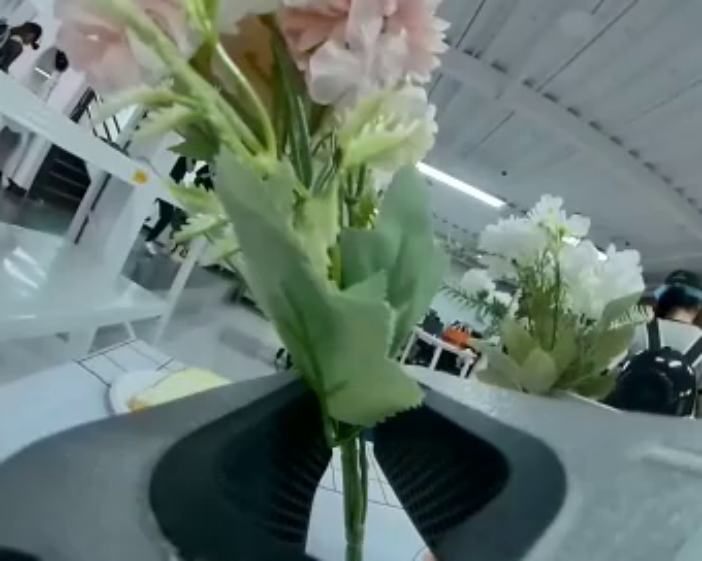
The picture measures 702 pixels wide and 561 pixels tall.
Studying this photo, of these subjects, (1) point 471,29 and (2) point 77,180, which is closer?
(1) point 471,29

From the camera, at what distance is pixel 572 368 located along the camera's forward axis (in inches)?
7.76

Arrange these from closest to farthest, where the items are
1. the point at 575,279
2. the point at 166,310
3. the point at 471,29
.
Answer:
the point at 575,279
the point at 166,310
the point at 471,29

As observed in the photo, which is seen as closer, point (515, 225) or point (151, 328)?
point (515, 225)

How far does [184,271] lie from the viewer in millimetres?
1265

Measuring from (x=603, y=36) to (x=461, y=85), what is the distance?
1226 mm

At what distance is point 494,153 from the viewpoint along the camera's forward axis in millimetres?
3038

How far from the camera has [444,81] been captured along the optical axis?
7.488 feet

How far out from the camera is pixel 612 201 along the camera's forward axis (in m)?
2.78

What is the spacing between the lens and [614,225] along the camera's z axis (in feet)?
10.60

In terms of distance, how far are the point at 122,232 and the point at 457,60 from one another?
97.91 inches

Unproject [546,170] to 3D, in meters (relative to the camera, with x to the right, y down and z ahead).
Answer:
(2.109, -1.107, 2.865)

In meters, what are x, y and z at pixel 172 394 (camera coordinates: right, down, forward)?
(-0.209, 0.144, 0.344)

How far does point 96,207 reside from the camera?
4.026 feet

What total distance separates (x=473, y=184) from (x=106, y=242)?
11.368 feet

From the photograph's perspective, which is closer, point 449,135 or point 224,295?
point 449,135

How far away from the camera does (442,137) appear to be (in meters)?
3.16

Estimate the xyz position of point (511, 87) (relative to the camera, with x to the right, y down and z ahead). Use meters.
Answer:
(1.209, -1.383, 1.860)

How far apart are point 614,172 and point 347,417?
3.19 meters

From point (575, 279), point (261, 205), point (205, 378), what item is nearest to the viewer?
point (261, 205)

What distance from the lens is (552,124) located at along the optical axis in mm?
1984

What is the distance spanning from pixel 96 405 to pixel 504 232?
0.47m

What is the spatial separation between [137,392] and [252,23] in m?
0.39
